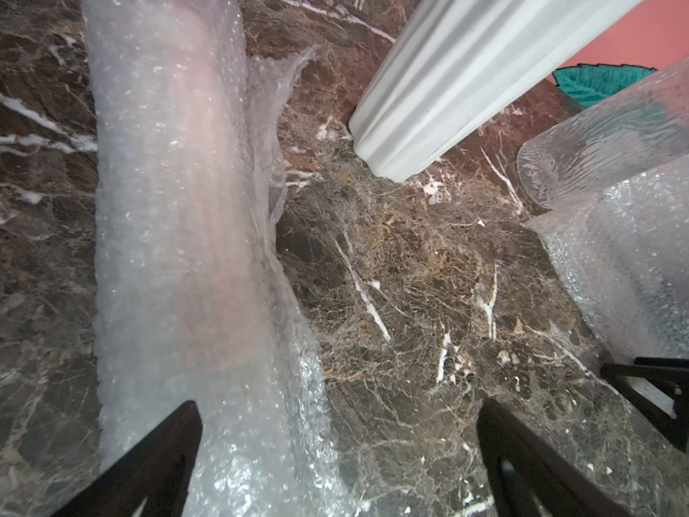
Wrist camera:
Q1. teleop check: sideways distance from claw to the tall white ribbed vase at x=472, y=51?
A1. 7 cm to the right

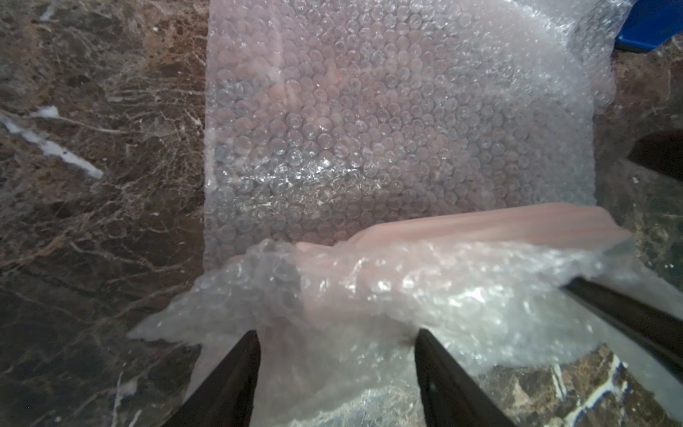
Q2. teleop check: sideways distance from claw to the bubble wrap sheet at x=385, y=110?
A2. 4 cm to the right

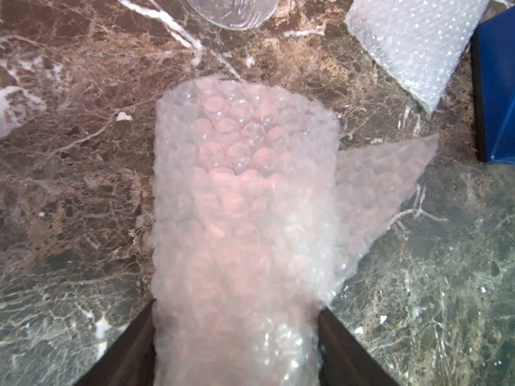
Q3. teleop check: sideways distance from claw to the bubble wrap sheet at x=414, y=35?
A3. 18 cm to the right

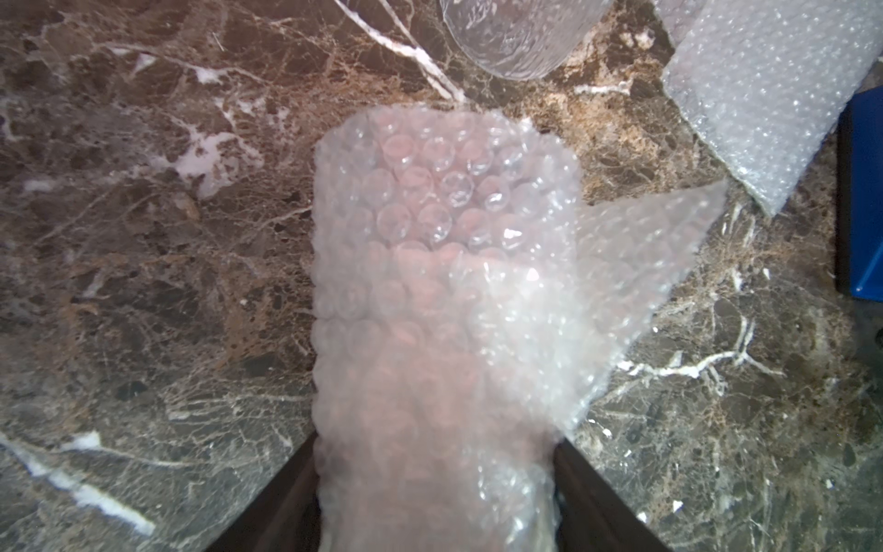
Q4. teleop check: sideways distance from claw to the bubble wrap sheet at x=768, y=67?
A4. 23 cm to the right

